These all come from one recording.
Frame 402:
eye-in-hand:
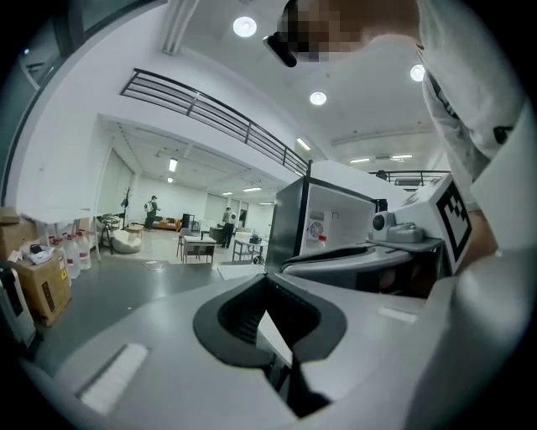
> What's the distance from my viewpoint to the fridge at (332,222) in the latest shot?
0.67 m
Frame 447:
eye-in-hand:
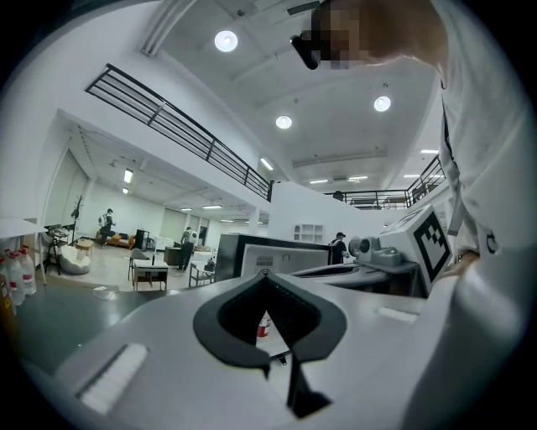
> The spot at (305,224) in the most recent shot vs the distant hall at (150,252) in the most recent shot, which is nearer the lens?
The spot at (305,224) in the most recent shot
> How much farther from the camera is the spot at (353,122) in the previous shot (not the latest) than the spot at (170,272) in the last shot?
0.90 m
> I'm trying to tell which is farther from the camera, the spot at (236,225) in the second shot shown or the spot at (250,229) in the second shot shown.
The spot at (236,225) in the second shot shown
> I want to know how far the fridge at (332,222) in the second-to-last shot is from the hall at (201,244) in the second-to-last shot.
2.52 m
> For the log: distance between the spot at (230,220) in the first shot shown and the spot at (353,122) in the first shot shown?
7.07 m
